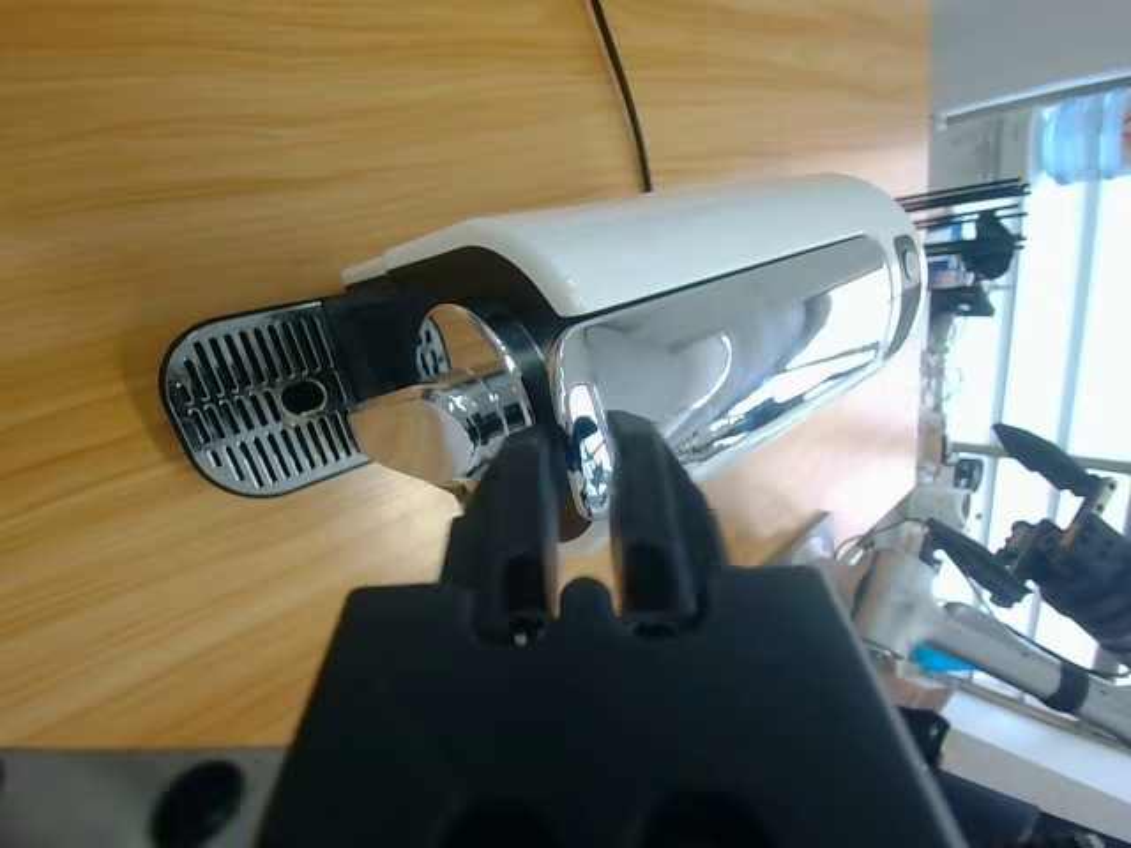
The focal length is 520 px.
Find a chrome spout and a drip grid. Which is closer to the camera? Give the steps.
Chrome spout: pixel (444, 398), depth ≈ 13.6 cm
Drip grid: pixel (250, 391), depth ≈ 23.8 cm
Compare the depths: 13.6 < 23.8
Closer to the camera: chrome spout
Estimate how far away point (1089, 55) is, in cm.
130.2
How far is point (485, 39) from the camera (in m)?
0.30
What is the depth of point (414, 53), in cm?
27.9
